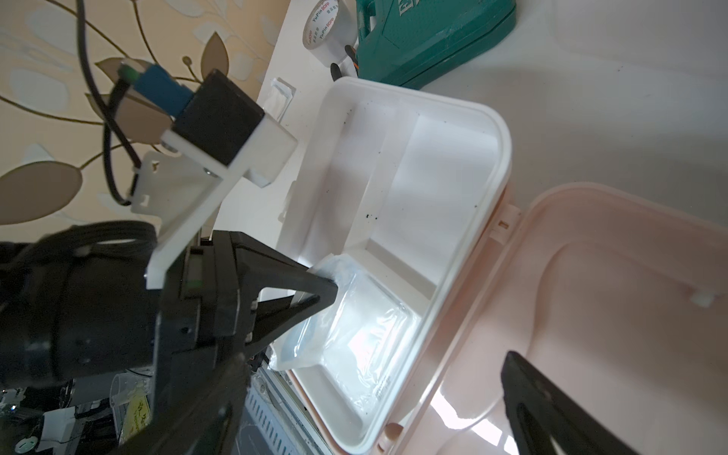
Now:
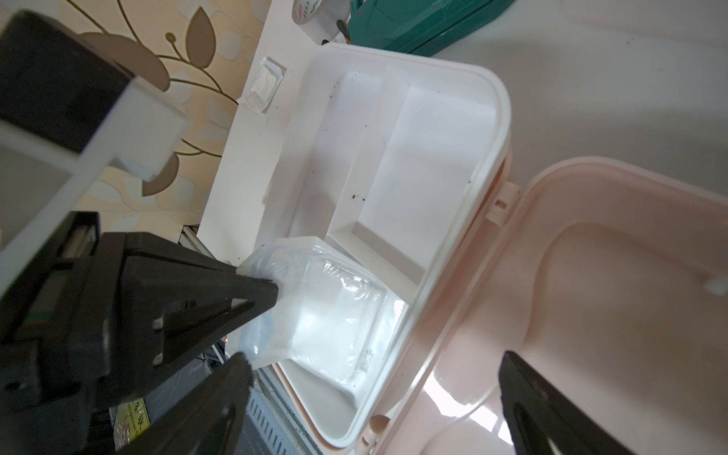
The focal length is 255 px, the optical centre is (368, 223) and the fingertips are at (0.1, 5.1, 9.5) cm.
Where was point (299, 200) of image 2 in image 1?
[313, 218]
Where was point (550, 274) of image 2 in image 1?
[551, 286]
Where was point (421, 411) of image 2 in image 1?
[431, 422]
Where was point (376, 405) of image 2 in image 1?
[390, 413]
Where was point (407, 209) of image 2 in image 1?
[417, 227]
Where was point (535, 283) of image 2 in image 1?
[537, 295]
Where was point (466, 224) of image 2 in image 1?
[473, 243]
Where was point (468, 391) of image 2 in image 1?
[471, 406]
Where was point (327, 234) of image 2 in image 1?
[343, 250]
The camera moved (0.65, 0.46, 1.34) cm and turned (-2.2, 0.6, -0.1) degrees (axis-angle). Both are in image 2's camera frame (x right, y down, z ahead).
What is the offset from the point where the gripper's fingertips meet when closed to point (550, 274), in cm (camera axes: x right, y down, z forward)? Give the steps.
Same point in image 1: (551, 286)
Lens distortion: small
With the camera's turn undone = (551, 286) rotated by (2.2, -0.6, 0.1) degrees = (545, 276)
Parallax in x = 545 − 550 = -5 px, too small to triangulate
Depth ≈ 13.8 cm
Right of the camera ≈ 9.8 cm
Down from the camera ≈ 2.6 cm
From the fingertips = (right, down, depth) − fingertips = (9.8, 2.6, 13.8) − (0.1, 5.1, 9.5) = (9.7, -2.5, 4.3) cm
Would the fingertips close on that exact spot? no
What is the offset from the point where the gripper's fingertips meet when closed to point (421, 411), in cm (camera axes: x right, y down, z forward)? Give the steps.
Same point in image 1: (431, 422)
Lens distortion: small
With the camera's turn undone = (431, 422) rotated by (2.2, -0.6, 0.1) degrees = (426, 406)
Parallax in x = 426 − 421 = 5 px, too small to triangulate
Depth ≈ 15.7 cm
Right of the camera ≈ 3.2 cm
Down from the camera ≈ 10.8 cm
From the fingertips = (right, down, depth) − fingertips = (3.2, 10.8, 15.7) − (0.1, 5.1, 9.5) = (3.1, 5.7, 6.2) cm
Would the fingertips close on that exact spot? no
